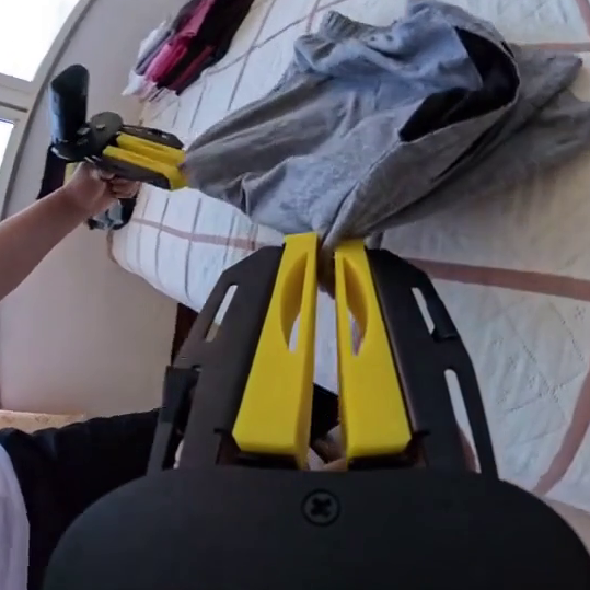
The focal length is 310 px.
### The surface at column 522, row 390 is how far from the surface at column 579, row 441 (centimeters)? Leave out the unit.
5.8

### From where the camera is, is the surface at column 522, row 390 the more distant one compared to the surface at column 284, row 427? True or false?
True

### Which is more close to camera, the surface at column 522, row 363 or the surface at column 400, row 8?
surface at column 522, row 363

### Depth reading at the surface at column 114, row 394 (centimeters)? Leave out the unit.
158.3

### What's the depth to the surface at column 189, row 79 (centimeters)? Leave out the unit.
75.4

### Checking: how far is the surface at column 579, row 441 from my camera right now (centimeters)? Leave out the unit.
13.2

